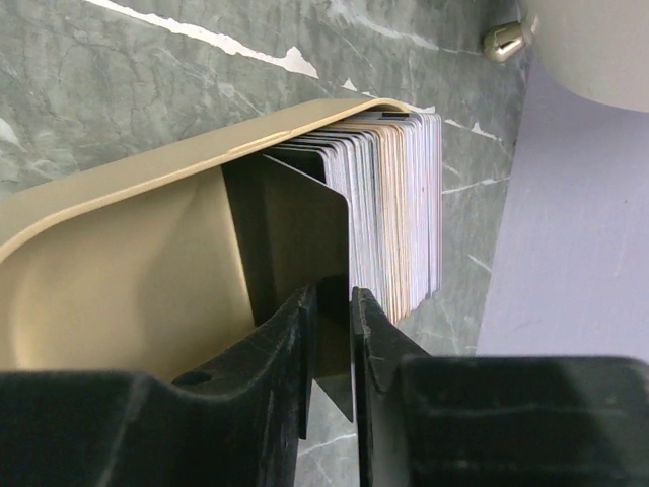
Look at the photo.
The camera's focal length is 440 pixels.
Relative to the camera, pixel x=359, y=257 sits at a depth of 16.1 centimetres.
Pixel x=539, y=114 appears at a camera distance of 39.2 centimetres.
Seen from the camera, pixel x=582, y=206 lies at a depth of 37.4 centimetres.
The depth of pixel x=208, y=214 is 17.4 centimetres.
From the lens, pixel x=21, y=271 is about 13.2 centimetres away.
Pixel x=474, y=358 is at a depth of 3.3 centimetres.
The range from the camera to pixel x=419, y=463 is 3.0 centimetres.
